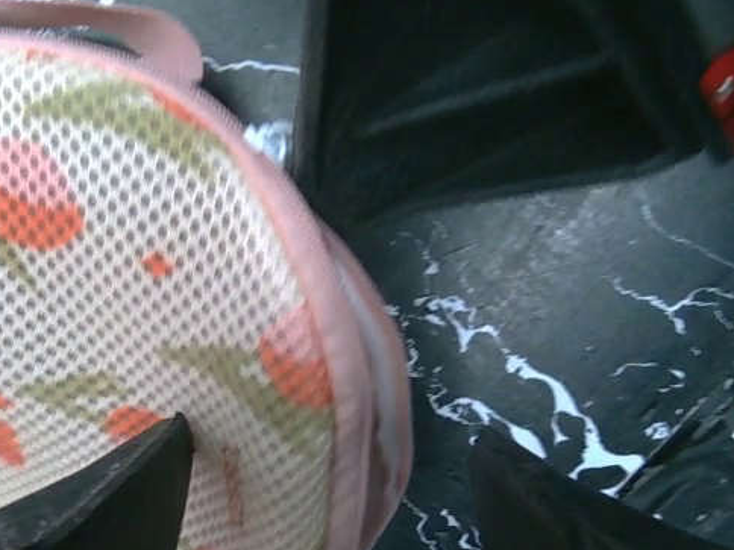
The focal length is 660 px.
Prompt: Is it false that the pink loop strap near (147, 29) sits left of the photo's centre? Format: JSON
Response: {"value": "no"}

Prompt: Of the gripper's left or right sides in the wrist camera view, which one lacks the pink loop strap near (147, 29)? Format: JSON
Response: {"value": "right"}

